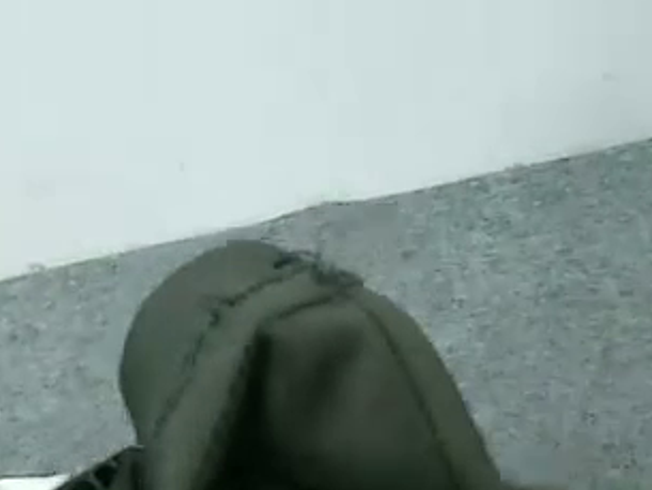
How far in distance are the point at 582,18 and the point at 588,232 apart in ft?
0.338

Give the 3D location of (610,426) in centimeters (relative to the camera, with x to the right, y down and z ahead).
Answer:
(11.4, 7.4, 40.2)

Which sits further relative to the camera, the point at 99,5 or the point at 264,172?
the point at 264,172

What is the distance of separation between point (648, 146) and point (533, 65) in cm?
7.5

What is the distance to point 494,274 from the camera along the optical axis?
19.06 inches

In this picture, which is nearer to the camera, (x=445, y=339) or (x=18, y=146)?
(x=445, y=339)

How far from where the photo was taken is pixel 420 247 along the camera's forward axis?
51.4cm

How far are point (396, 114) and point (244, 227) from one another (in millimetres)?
113

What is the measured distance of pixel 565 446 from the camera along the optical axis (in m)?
0.400

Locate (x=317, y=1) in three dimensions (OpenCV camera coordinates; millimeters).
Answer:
(-5, -119, 484)

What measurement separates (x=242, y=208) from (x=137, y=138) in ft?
0.247

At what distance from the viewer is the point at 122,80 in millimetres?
511

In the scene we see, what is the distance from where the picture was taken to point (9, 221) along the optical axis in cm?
57.5

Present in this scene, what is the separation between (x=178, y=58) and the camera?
504 millimetres

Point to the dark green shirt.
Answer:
(281, 375)

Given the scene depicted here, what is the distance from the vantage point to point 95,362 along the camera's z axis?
51.5 cm

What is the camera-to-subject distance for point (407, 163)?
54.7cm
